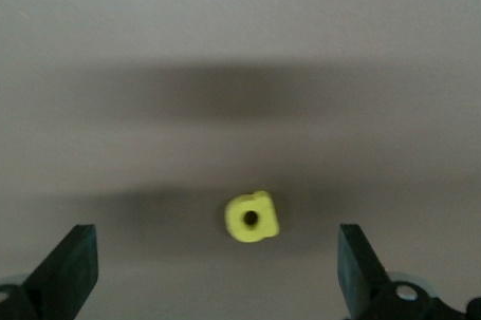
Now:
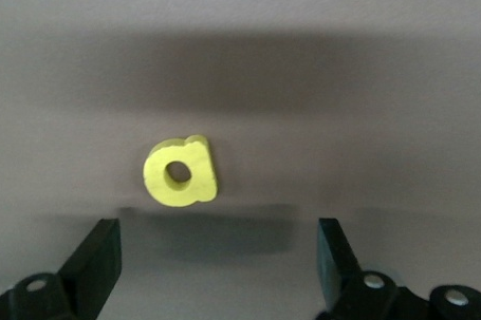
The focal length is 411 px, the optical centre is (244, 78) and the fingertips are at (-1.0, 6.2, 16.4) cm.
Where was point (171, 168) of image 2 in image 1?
[246, 216]
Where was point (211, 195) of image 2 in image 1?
[275, 232]
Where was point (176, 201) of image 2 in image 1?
[248, 238]
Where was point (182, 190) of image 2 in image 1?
[254, 230]
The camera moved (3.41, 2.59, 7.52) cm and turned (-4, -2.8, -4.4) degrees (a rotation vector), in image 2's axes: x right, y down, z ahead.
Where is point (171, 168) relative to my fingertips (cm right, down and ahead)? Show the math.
Same point in image 1: (246, 216)
Lens distortion: small
With the camera's turn undone = (246, 216) rotated by (4, 2.8, 4.4) degrees = (257, 185)
Parallax in x = 257 − 171 = 86 px
Pixels from centre = 257 − 244 = 13 px
Depth = (focal length × move right − pixels from centre × move ahead) ÷ parallax = (411 × 3.41 − 13 × 7.52) ÷ 86 = (1401.51 − 97.76) ÷ 86 = 1303.75 ÷ 86 = 15.2 cm
Right of the camera = (x − centre x) × depth ÷ focal length = (171 − 244) × 15.2 ÷ 411 = -2.7 cm
Down from the camera = (y − centre y) × depth ÷ focal length = (168 − 78) × 15.2 ÷ 411 = 3.3 cm
From the fingertips = (right, down, depth) − fingertips = (-2.7, 3.3, 15.2) − (-1.0, 6.2, 16.4) = (-1.7, -2.9, -1.2) cm
Would the fingertips close on that exact spot? no
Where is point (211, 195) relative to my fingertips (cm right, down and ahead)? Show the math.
Same point in image 1: (275, 232)
Lens distortion: small
With the camera's turn undone = (275, 232) rotated by (4, 2.8, 4.4) degrees = (284, 203)
Parallax in x = 284 − 211 = 73 px
Pixels from centre = 284 − 244 = 40 px
Depth = (focal length × move right − pixels from centre × move ahead) ÷ parallax = (411 × 3.41 − 40 × 7.52) ÷ 73 = (1401.51 − 300.8) ÷ 73 = 1100.71 ÷ 73 = 15.1 cm
Right of the camera = (x − centre x) × depth ÷ focal length = (211 − 244) × 15.1 ÷ 411 = -1.2 cm
Down from the camera = (y − centre y) × depth ÷ focal length = (195 − 78) × 15.1 ÷ 411 = 4.3 cm
From the fingertips = (right, down, depth) − fingertips = (-1.2, 4.3, 15.1) − (-1.0, 6.2, 16.4) = (-0.2, -1.9, -1.3) cm
Would the fingertips close on that exact spot? no
